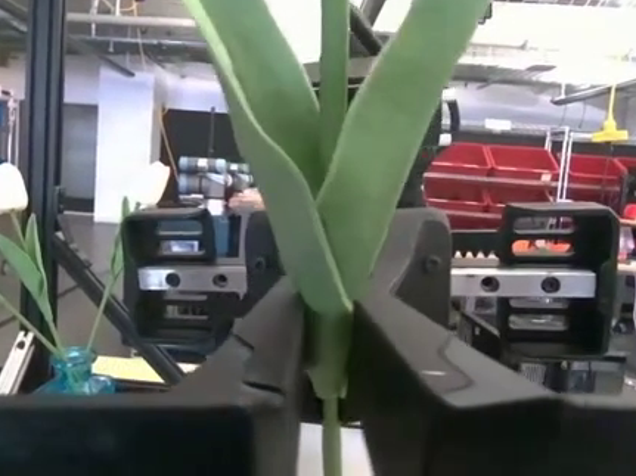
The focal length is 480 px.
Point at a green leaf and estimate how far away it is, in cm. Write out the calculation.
Pixel: (393, 106)
Edge pixels: (359, 90), (430, 121)
Size in pixels = sqrt((430 - 359)^2 + (121 - 90)^2) = 77 px
Real size ≈ 1.4 cm
Depth = focal length * real size / size in pixels = 480 * 1.4 / 77 = 8.7 cm
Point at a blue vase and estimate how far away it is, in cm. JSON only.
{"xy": [75, 380], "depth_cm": 48.7}
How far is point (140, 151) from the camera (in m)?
4.380
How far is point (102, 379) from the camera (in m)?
0.518
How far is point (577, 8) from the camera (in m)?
4.009
